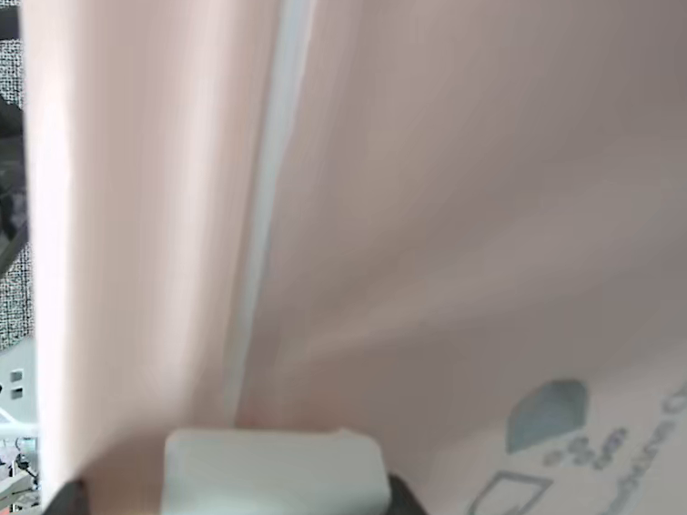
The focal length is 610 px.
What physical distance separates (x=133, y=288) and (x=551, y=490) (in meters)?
0.11

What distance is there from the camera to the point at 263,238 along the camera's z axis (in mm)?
78

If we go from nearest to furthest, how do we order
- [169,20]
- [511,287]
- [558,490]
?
[169,20]
[511,287]
[558,490]

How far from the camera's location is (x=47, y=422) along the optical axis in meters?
0.09

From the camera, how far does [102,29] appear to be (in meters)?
0.06

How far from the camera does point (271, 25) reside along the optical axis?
61 mm

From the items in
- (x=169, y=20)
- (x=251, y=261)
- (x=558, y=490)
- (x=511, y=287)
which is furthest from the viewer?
(x=558, y=490)

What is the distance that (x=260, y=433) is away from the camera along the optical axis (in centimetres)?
9.0

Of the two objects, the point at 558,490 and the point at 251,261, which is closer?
the point at 251,261

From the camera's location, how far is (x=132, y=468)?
0.09 metres

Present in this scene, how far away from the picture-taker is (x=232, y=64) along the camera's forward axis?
63 millimetres

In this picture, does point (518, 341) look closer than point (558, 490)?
Yes

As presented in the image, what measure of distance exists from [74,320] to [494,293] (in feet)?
0.21

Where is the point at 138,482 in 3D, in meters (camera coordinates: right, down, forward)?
(-0.031, 0.031, 0.091)

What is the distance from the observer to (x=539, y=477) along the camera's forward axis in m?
0.14

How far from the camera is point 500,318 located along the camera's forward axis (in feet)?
0.35

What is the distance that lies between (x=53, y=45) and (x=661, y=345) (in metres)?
0.12

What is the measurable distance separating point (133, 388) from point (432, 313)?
46 mm

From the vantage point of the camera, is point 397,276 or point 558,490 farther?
point 558,490

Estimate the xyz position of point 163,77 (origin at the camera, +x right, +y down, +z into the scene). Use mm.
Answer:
(-20, -18, 62)

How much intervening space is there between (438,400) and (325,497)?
31mm

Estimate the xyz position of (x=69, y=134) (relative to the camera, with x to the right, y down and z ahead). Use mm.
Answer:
(-31, -13, 64)

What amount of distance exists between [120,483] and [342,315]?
4.0cm
